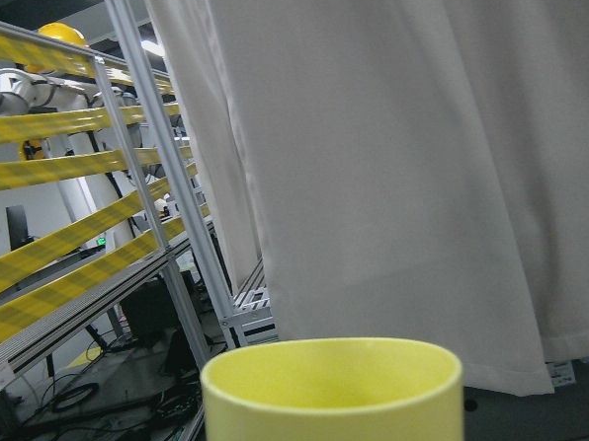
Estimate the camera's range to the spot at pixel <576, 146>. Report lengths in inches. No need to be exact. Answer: 28 inches.
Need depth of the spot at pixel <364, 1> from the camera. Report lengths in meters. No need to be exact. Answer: Roughly 0.71 meters from the viewpoint.
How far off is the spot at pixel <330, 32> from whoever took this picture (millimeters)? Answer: Depth: 736 millimeters.
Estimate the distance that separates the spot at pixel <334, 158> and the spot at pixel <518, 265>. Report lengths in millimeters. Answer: The distance is about 337 millimeters.
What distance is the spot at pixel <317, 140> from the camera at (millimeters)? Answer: About 773 millimeters from the camera.
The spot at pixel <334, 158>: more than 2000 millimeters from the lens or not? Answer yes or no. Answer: No.
